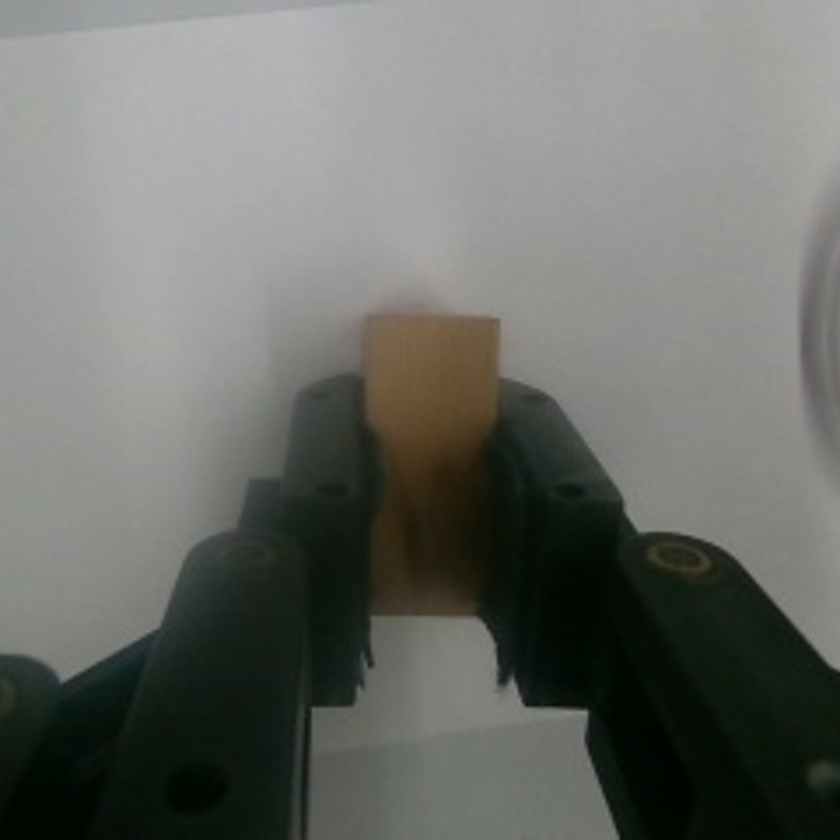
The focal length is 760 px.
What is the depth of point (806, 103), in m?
0.107
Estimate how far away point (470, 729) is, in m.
0.116
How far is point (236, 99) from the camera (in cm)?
10.3
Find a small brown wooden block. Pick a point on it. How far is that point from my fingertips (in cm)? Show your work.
Where the fingertips would meet: at (415, 464), depth ≈ 11.2 cm
Small brown wooden block: at (432, 355), depth ≈ 8.7 cm
Forward = object depth − fingertip depth = 8.7 − 11.2 = -2.5 cm
Right of the fingertips ≈ 0.0 cm
Down from the fingertips ≈ -1.4 cm
Straight-line distance = √(forward² + right² + down²) = √((-2.5)² + 0.0² + (-1.4)²) = 2.9 cm
